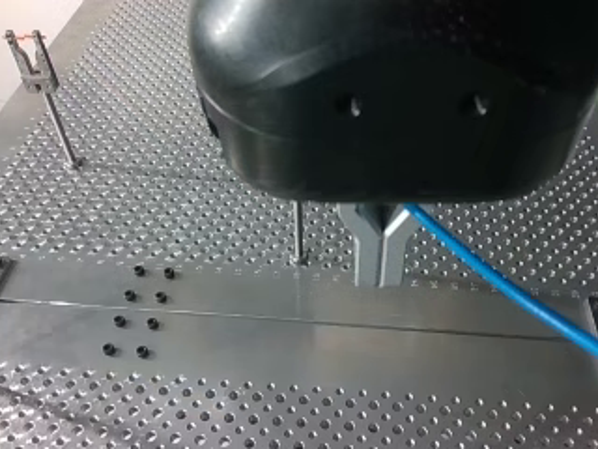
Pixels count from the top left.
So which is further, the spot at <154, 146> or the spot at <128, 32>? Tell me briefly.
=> The spot at <128, 32>.
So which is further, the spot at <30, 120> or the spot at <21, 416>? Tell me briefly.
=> The spot at <30, 120>.
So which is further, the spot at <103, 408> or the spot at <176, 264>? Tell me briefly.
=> The spot at <176, 264>.
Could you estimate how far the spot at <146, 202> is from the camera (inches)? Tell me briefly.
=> 25.5 in or so.
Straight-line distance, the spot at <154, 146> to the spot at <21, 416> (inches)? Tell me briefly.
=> Close to 13.8 in.
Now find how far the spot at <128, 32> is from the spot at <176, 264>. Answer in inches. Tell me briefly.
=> approx 18.9 in
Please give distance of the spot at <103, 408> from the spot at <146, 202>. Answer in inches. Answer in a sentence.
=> They're about 9.5 in apart.
